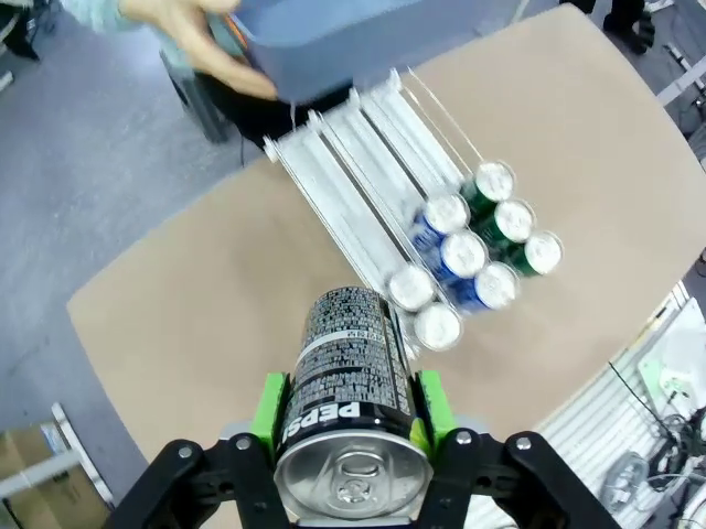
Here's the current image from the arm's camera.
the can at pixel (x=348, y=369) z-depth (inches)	5.0
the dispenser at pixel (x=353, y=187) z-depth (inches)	22.7
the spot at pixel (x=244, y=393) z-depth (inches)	21.4
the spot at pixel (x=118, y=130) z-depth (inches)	59.9
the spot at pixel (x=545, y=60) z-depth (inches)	24.6
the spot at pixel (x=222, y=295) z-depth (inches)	22.1
